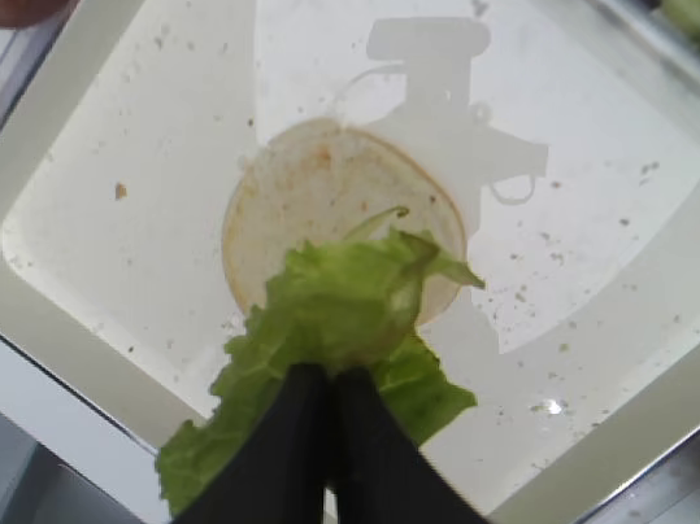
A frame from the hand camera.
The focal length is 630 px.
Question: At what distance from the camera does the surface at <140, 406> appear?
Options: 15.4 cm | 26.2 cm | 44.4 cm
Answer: 26.2 cm

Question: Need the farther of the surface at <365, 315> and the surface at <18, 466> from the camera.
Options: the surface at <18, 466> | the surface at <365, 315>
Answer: the surface at <18, 466>

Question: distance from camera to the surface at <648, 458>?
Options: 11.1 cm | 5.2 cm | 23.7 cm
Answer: 23.7 cm

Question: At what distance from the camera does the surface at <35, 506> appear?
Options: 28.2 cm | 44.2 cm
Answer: 44.2 cm

